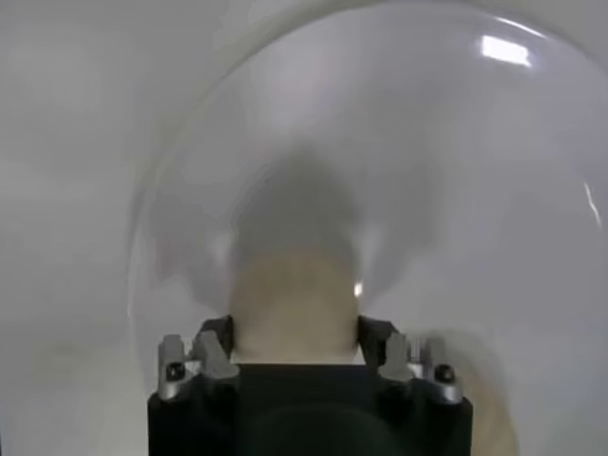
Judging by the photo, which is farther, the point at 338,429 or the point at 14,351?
the point at 14,351

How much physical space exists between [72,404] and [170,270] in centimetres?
10.9

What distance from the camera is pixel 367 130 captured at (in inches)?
9.39

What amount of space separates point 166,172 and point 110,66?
80 millimetres

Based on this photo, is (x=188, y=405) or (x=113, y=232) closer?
(x=188, y=405)

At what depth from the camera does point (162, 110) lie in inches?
9.30

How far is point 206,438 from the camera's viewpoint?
126mm

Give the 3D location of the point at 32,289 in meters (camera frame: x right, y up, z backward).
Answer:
(-0.164, -0.037, -0.233)

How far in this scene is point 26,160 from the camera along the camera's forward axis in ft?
0.755

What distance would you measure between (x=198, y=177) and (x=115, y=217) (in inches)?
2.41

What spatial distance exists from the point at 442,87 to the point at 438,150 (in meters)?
0.035

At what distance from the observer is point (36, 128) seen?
23.0 cm

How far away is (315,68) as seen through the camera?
0.223 metres

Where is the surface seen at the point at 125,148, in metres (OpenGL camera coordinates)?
(-0.107, 0.048, -0.235)

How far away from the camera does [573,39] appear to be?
255mm

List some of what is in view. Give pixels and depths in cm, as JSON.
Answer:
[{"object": "plate", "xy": [471, 186], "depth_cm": 24.9}]

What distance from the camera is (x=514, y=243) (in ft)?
0.833

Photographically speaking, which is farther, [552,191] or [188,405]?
[552,191]
